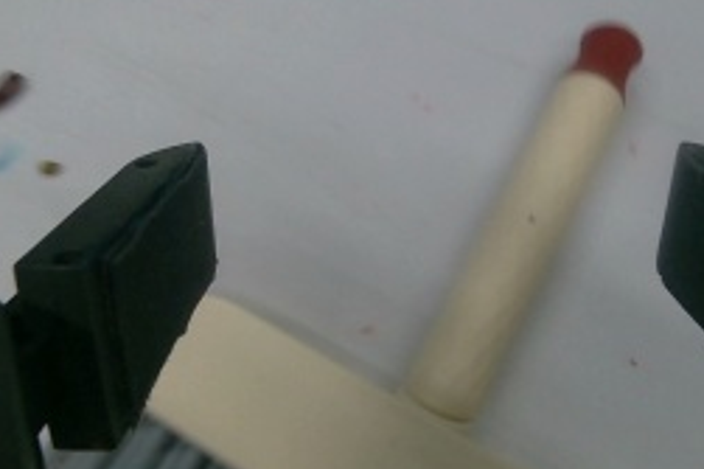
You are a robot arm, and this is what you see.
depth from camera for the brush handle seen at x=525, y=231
Looks like 0.19 meters.
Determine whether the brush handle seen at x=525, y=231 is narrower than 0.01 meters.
nope
